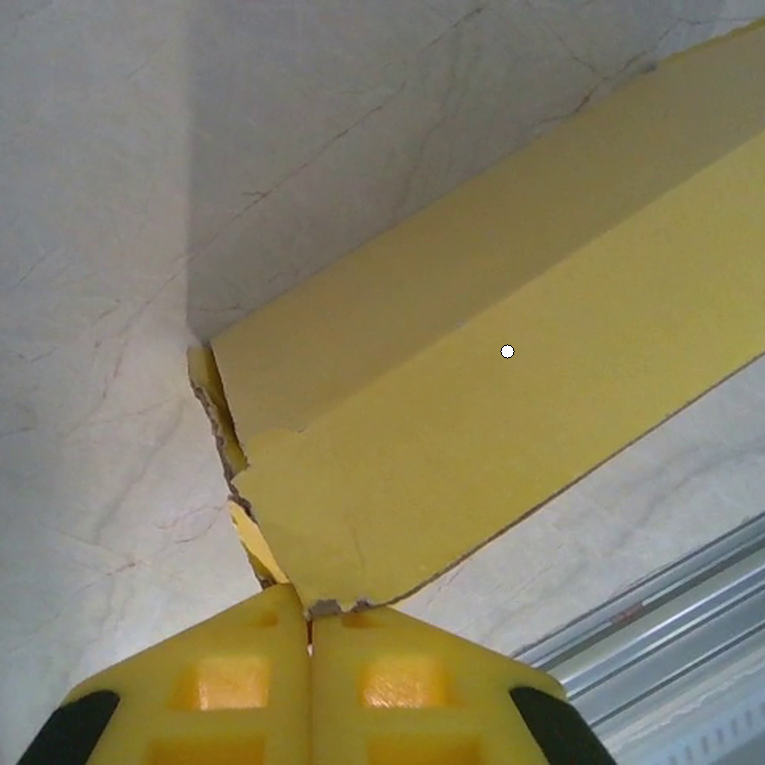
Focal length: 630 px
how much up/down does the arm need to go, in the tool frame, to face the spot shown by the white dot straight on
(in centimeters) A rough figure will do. In the end effector frame, the vertical misalignment between the approach axis and the spot shown by the white dot is 3 cm up.
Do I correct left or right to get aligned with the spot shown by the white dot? For alignment with the spot shown by the white dot, the direction of travel is right.
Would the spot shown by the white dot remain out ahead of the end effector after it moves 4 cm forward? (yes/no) No
